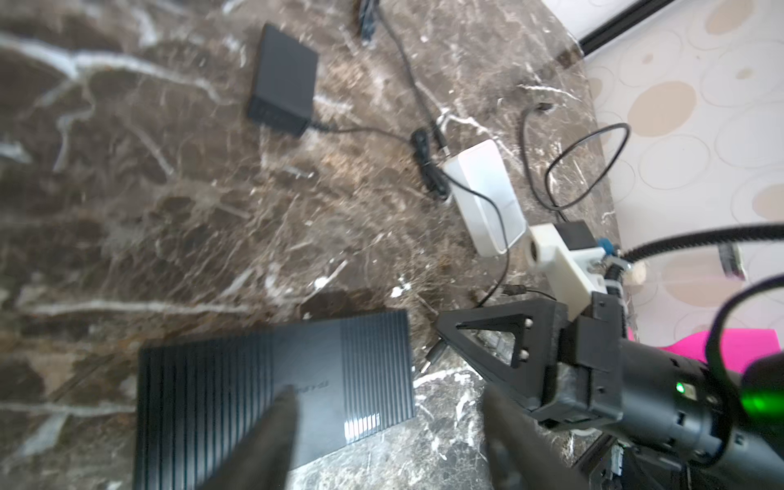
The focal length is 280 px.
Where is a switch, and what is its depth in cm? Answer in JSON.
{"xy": [237, 381], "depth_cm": 12.7}
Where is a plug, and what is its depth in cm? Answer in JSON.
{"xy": [432, 360], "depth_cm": 23.1}
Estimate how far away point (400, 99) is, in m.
0.257
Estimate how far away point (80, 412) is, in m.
0.115
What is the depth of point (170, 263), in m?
0.140
